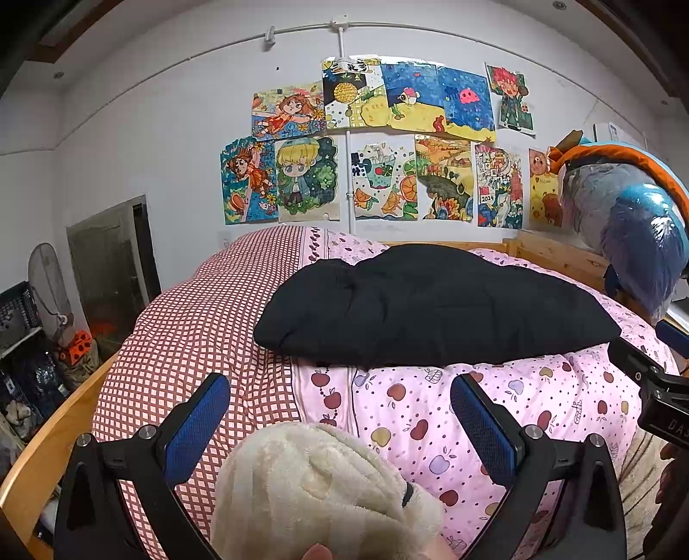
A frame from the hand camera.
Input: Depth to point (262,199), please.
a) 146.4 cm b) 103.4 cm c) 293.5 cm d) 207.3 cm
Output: b
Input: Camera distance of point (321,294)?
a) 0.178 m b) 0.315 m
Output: b
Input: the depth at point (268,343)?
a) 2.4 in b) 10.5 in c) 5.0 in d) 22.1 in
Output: b
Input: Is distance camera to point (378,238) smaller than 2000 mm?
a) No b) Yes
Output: b
